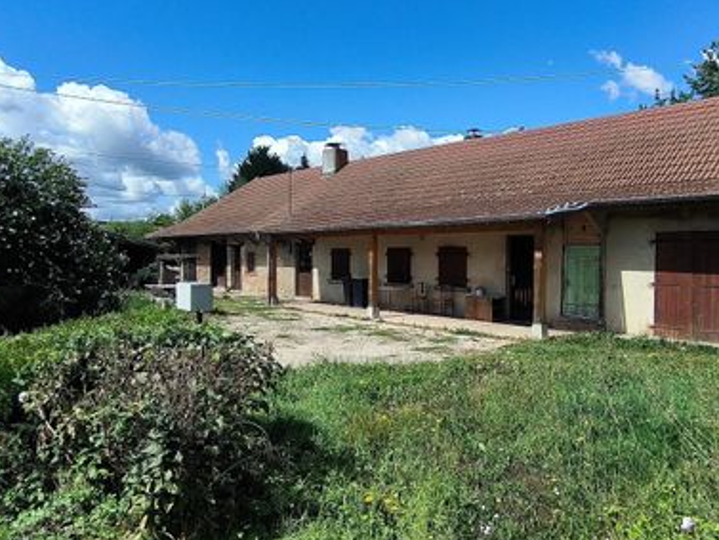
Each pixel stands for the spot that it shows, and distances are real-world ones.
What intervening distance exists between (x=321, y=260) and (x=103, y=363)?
15.8 metres

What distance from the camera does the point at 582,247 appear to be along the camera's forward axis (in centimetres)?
1216

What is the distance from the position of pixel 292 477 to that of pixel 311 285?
16316 millimetres

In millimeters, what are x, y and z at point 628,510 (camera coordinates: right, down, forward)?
(1258, 1123, 2998)

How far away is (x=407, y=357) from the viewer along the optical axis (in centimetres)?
963

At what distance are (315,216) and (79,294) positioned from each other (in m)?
8.04

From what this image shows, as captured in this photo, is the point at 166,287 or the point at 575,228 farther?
the point at 166,287

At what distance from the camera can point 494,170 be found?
52.0 feet

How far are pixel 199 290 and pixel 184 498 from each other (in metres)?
3.75

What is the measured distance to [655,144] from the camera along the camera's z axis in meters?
12.8

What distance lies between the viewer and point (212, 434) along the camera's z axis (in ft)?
11.7

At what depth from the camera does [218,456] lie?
3.65 metres

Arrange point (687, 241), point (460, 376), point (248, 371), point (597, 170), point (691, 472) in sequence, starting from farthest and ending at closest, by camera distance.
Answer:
point (597, 170) > point (687, 241) > point (460, 376) > point (248, 371) > point (691, 472)

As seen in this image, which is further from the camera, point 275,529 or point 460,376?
point 460,376

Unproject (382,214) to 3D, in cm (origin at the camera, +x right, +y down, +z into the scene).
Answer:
(57, -137, 1607)

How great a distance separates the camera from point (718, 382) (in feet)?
18.0

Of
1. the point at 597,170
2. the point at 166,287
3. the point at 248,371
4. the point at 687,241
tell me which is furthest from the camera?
the point at 166,287

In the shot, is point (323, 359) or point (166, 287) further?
point (166, 287)

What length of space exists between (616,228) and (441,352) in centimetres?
414

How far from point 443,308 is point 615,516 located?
494 inches

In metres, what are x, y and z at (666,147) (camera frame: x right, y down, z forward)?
(5.92, -2.35, 12.36)

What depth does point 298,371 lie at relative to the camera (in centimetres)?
769

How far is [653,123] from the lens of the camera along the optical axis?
45.5ft
